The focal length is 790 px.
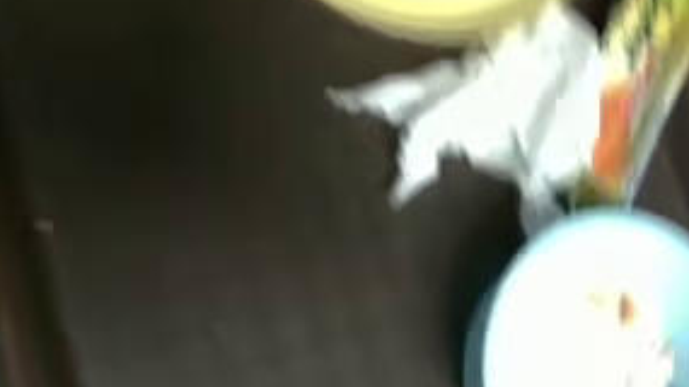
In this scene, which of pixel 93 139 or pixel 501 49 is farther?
pixel 501 49

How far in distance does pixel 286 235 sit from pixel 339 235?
0.068ft

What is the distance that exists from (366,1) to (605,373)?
185mm

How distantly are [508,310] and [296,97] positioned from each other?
0.12 m

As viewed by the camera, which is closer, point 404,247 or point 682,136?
point 404,247

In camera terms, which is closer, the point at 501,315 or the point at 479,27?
the point at 501,315

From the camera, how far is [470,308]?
318mm

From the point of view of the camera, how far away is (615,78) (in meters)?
0.34

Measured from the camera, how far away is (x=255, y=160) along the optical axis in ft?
1.01

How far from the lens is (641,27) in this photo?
1.149 feet

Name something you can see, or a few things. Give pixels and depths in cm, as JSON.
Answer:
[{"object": "blue bowl", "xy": [612, 359], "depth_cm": 31.6}]

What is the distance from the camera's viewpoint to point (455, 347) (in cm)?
31.3

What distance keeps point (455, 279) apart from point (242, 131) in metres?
0.10

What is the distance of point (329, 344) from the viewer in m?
0.30

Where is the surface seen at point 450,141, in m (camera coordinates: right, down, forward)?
(0.044, -0.021, 0.321)

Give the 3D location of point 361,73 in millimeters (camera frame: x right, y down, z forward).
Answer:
(8, -49, 328)

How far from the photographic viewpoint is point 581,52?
1.099 ft

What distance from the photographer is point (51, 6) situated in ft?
0.99
